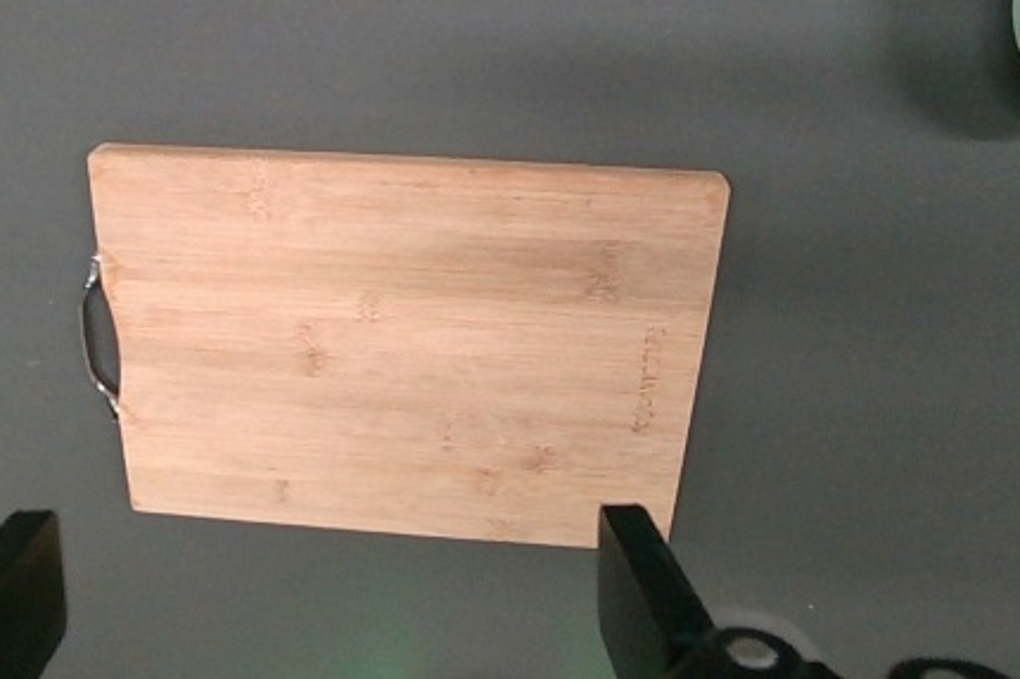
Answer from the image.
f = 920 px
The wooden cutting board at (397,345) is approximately 0.321 meters in width.
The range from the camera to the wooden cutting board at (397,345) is 0.506 meters.
